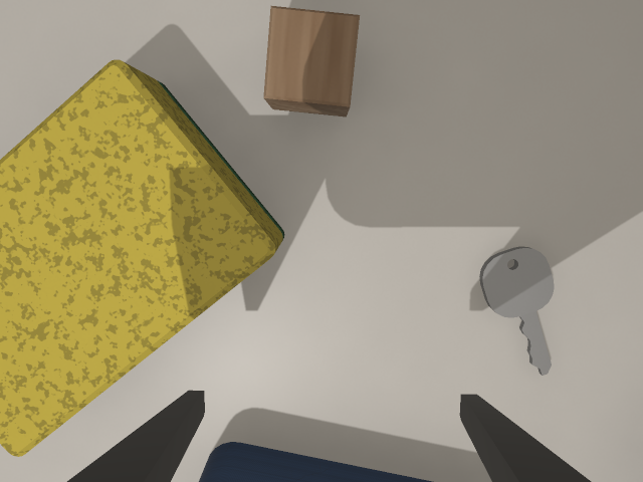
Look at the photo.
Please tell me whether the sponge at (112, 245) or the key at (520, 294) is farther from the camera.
The key is further away.
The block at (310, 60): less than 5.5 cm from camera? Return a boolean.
false
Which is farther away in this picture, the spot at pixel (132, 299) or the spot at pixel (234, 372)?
That would be the spot at pixel (234, 372).
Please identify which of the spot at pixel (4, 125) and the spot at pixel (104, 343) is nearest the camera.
Going with the spot at pixel (104, 343).
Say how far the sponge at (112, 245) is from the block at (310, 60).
Somewhere around 8.0 cm.
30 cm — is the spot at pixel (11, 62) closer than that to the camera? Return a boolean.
true
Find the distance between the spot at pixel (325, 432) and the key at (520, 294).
The distance is about 9.2 cm.
